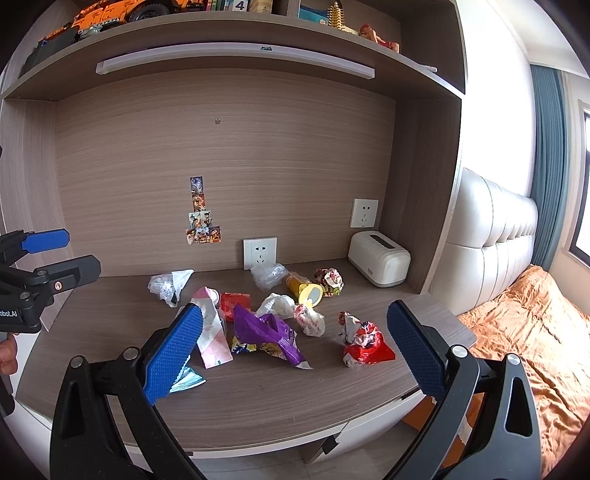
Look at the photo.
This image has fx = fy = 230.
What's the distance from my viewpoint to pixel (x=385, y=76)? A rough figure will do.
346 mm.

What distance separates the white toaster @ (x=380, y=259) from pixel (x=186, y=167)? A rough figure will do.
495 mm.

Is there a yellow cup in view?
Yes.

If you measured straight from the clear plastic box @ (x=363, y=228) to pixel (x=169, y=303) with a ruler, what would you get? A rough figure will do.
No clear plastic box in this image.

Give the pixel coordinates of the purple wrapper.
(x=269, y=332)

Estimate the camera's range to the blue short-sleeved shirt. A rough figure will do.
Blue short-sleeved shirt not found.

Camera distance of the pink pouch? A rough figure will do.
318 mm.

